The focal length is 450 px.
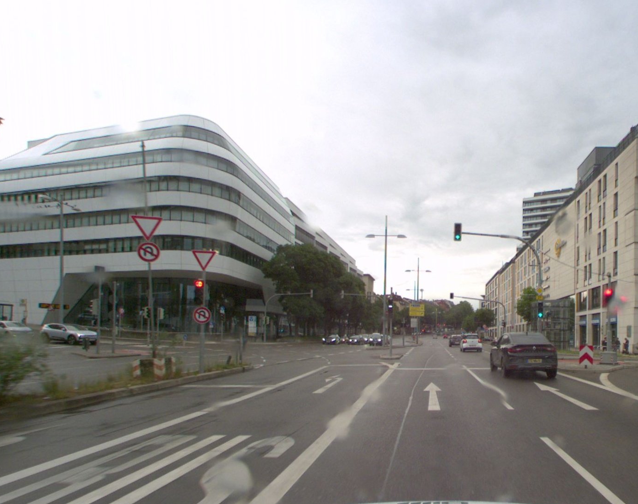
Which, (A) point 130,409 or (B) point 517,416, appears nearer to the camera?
(B) point 517,416

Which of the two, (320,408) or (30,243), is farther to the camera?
(30,243)

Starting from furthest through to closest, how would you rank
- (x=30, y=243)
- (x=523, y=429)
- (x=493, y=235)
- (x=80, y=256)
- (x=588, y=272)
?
(x=30, y=243) > (x=80, y=256) > (x=588, y=272) > (x=493, y=235) > (x=523, y=429)

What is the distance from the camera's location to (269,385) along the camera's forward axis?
13725 mm

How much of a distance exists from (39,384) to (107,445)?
5581 millimetres

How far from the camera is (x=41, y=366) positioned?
1096 cm

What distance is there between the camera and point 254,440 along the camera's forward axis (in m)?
6.54

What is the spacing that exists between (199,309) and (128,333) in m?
41.4

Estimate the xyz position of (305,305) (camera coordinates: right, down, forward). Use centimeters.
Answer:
(-164, 812, 7074)

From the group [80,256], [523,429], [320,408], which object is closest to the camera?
[523,429]

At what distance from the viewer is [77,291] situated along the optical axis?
74.1 meters

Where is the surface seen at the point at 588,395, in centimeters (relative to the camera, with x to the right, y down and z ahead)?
(638, 328, 923)

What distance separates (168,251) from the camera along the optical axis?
204ft

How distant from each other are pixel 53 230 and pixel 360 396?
232 ft

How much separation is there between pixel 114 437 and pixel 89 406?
155 inches

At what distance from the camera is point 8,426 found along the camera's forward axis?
877 centimetres

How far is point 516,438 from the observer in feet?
19.0

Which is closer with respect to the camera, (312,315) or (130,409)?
(130,409)

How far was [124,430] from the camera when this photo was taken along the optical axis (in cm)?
785

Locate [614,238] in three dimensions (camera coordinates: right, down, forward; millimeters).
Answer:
(32470, -2001, 44565)

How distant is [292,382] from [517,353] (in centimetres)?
730

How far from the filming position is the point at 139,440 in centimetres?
709

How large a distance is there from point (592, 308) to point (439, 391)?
164 ft
